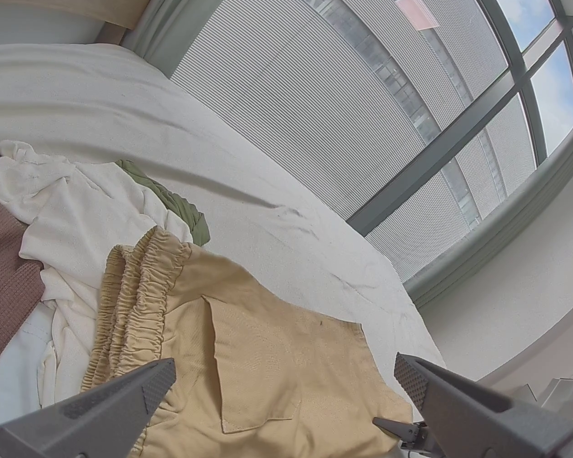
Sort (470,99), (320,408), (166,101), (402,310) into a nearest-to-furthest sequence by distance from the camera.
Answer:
(320,408), (166,101), (402,310), (470,99)

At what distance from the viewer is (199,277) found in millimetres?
178

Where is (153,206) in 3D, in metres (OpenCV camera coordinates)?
(-0.157, -0.028, 0.254)

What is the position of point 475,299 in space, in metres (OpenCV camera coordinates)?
(1.530, 0.549, 1.537)

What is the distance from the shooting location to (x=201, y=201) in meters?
0.407

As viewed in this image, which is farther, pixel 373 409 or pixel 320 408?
pixel 373 409

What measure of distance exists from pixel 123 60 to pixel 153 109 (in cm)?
36.3

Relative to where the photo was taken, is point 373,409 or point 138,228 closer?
point 138,228

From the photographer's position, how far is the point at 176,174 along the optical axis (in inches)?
15.62

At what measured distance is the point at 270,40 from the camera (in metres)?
0.918

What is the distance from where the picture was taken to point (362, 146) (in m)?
1.269

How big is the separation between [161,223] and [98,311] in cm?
13.5

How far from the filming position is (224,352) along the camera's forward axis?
0.549 feet

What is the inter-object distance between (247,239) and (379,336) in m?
0.430

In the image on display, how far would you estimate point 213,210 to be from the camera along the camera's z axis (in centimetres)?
41.5

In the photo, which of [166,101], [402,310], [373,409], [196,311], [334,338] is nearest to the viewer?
[196,311]

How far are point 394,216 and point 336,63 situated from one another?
949 mm

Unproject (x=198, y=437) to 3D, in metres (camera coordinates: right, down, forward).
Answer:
(-0.052, 0.125, 0.105)

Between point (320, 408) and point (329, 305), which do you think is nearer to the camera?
point (320, 408)

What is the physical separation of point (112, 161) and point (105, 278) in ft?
0.785

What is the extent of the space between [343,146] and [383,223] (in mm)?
550

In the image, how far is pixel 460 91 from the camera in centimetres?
111.8

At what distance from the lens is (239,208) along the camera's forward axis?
0.493 metres
